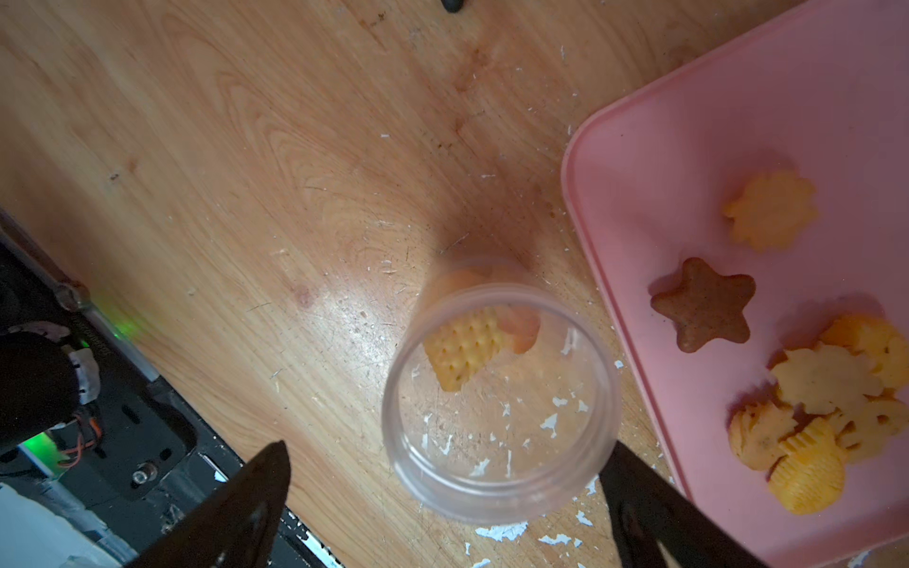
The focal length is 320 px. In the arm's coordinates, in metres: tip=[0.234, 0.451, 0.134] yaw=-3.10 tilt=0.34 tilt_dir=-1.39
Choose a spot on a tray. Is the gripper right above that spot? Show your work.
Tray: at (797, 97)
Where the gripper would land: (452, 380)
Gap right in the picture ~ 0.188 m
Gap up in the picture ~ 0.134 m
Picture right, in the arm's axes = (cos(yaw), sin(yaw)) = (cos(-3.10), sin(-3.10)) = (-0.999, -0.042)
Picture up, in the arm's axes = (-sin(yaw), cos(yaw)) = (0.042, -0.999)
Move = gap right * picture right + gap up * picture up = 0.188 * (-0.999, -0.042) + 0.134 * (0.042, -0.999) = (-0.182, -0.142) m
Target = tip + move = (0.234, 0.451) + (-0.182, -0.142) = (0.052, 0.309) m
Distance to move = sqrt((-0.182)**2 + (-0.142)**2) = 0.231 m
Lined up (within 0.02 m)? 0.231 >= 0.02, so no
